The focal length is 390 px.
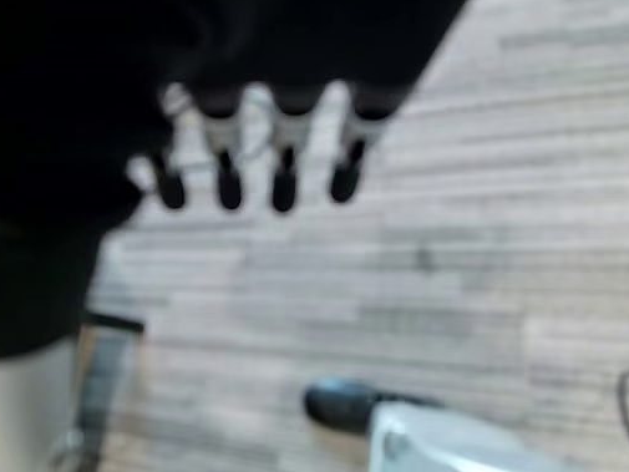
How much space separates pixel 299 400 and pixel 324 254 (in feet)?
0.750

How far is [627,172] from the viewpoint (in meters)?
0.583

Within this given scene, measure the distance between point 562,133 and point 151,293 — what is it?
698mm

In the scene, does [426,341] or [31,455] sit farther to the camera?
[426,341]

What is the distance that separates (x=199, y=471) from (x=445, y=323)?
42.9 cm

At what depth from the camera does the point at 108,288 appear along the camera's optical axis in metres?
0.720

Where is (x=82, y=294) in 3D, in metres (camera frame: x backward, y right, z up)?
(-0.081, -0.051, -0.013)

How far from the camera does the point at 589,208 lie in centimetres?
57.7

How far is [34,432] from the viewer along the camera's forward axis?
0.326ft

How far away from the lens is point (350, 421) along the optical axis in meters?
0.517

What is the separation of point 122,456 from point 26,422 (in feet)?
2.099

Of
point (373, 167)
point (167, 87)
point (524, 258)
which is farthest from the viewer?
point (373, 167)

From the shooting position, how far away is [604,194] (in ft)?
1.901

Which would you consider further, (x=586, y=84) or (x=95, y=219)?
(x=586, y=84)

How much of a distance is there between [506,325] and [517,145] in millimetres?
267

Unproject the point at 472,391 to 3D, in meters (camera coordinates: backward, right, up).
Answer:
(-0.526, 0.204, -0.204)

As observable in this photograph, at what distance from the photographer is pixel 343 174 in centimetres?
16.0

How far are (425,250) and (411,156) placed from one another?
0.160m

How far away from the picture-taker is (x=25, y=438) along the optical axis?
9.9 centimetres

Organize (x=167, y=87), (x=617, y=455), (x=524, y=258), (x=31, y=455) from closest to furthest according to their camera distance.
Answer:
(x=167, y=87)
(x=31, y=455)
(x=617, y=455)
(x=524, y=258)

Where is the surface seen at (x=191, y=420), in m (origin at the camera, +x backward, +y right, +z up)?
(-0.592, -0.197, -0.297)

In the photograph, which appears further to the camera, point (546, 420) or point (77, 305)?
point (546, 420)

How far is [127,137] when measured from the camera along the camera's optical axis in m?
0.063
